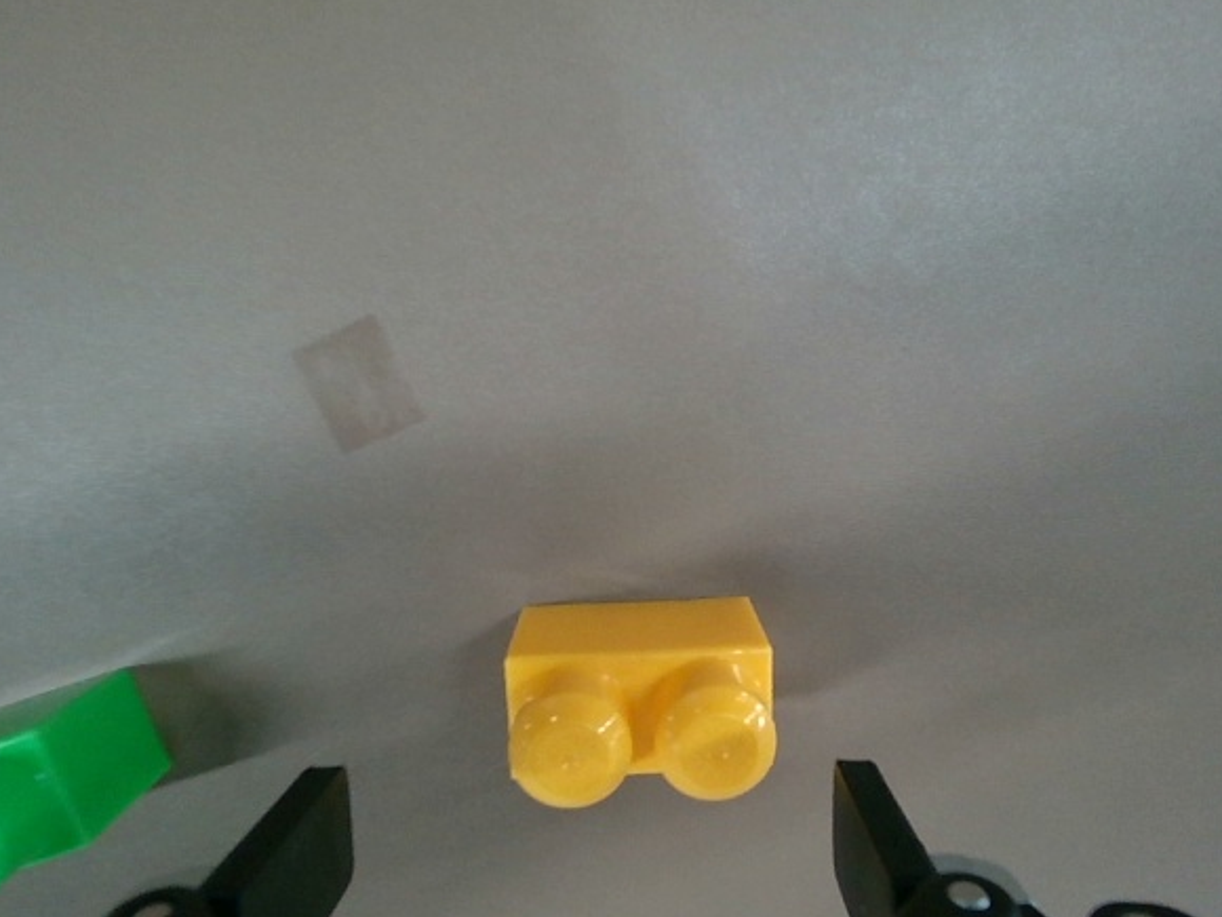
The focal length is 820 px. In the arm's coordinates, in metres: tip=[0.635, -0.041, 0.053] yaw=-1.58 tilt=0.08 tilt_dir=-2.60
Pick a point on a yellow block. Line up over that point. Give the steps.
Yellow block: pixel (641, 698)
Where the gripper would land: (596, 758)
Error right in the image ≈ 0.011 m
Error up in the image ≈ 0.005 m
Image right, in the arm's axes = (cos(yaw), sin(yaw)) = (cos(-1.58), sin(-1.58)) = (-0.009, -1.000)
Image up, in the arm's axes = (-sin(yaw), cos(yaw)) = (1.000, -0.009)
Move = error right * image right + error up * image up = 0.011 * (-0.009, -1.000) + 0.005 * (1.000, -0.009) = (0.005, -0.011) m
New position = tip + move = (0.635, -0.041) + (0.005, -0.011) = (0.640, -0.052) m
Length of the move = sqrt(0.005^2 + (-0.011)^2) = 0.012 m
Lined up already (within 0.02 m)? 0.012 < 0.02, so yes
